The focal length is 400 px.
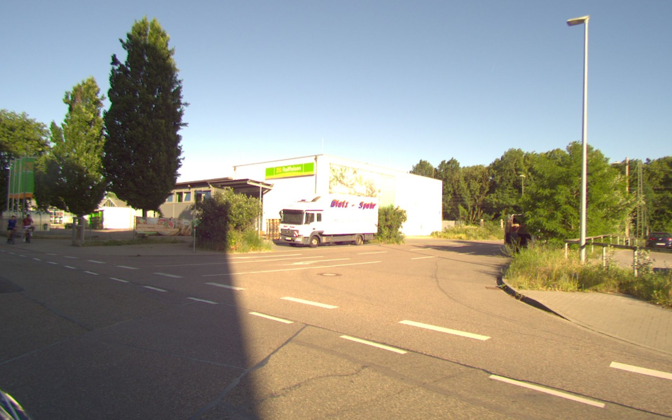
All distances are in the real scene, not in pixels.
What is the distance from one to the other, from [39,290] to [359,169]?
121 ft

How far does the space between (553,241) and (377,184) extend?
2516cm

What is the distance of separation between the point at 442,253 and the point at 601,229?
10.1 m

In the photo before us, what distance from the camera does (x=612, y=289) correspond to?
9871 millimetres

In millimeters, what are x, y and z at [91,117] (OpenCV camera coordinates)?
(-21649, -8002, 35432)

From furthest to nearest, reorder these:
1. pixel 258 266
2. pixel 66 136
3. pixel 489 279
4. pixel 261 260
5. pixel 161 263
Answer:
pixel 66 136 → pixel 261 260 → pixel 161 263 → pixel 258 266 → pixel 489 279

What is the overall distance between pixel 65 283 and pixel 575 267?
13989 mm

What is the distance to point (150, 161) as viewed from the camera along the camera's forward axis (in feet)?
84.4

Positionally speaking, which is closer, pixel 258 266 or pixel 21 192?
pixel 258 266

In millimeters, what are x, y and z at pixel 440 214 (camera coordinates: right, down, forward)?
(12647, 488, 49334)

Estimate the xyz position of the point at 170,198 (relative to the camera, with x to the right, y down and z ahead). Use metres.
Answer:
(-11.39, -0.76, 27.64)

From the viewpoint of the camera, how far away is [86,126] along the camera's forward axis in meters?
34.3

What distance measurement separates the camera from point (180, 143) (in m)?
28.3

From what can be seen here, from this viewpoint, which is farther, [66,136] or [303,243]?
[66,136]

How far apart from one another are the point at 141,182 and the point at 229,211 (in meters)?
6.51

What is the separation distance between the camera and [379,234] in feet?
113

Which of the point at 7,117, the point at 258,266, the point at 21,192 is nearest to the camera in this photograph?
the point at 258,266

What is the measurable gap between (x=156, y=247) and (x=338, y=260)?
12.7m

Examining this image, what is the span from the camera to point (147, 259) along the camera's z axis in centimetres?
1986

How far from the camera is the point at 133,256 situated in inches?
847

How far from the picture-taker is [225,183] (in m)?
48.5

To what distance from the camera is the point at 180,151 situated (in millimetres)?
28118

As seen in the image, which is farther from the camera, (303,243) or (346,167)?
(346,167)
